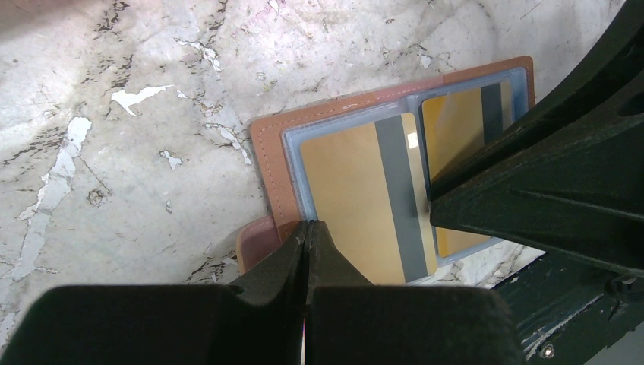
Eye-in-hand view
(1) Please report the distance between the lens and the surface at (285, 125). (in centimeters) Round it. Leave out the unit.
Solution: 14
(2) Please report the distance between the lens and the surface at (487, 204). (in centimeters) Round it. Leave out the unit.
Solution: 14
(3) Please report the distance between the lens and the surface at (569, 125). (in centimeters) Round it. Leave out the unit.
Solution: 12
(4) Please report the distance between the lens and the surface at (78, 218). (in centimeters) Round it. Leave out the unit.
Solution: 12
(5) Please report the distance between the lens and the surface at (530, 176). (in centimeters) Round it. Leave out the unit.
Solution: 13
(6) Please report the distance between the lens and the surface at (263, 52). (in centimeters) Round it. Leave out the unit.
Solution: 13
